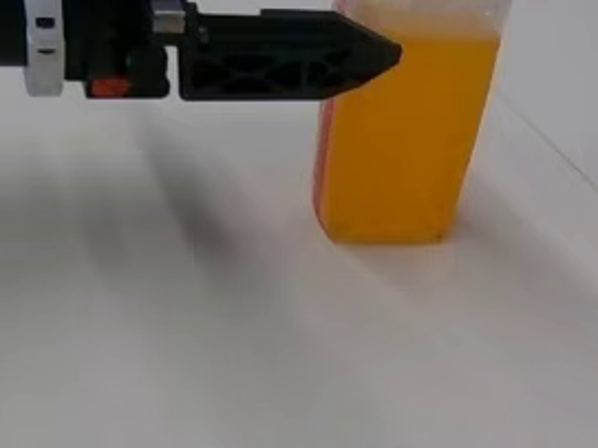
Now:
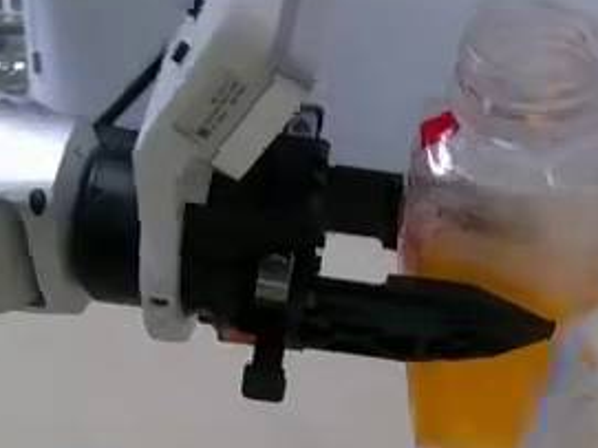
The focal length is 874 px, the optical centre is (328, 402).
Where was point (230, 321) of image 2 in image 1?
moved
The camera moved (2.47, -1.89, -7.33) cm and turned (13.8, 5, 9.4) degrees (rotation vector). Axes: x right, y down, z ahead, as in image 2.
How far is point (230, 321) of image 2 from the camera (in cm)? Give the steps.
Match in image 1: it moved, so can't triangulate
Depth ≈ 26.9 cm
